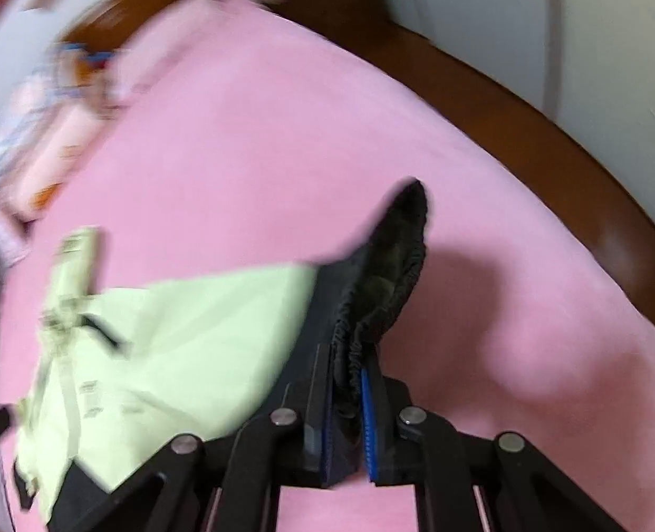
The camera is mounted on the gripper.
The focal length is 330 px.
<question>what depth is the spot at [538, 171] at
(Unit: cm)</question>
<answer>80.4 cm</answer>
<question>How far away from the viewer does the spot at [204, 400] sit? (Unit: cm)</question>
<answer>26.8 cm</answer>
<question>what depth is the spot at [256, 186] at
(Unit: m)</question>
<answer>0.383 m</answer>
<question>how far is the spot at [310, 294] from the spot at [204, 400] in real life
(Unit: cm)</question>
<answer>14.3 cm</answer>
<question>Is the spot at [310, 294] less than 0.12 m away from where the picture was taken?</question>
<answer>no</answer>
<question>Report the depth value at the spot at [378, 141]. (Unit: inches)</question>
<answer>13.2 in</answer>
